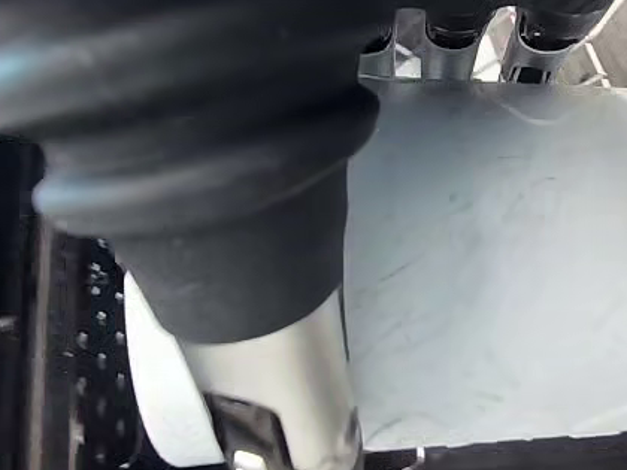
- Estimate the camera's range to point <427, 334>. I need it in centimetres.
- Around 8.6 cm
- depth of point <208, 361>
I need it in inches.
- Around 2.7 in
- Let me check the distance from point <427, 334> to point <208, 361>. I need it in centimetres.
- Around 4.1 cm
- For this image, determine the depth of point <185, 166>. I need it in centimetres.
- Around 5.1 cm
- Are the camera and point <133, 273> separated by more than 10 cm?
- Nope
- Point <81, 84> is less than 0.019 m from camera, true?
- Nope
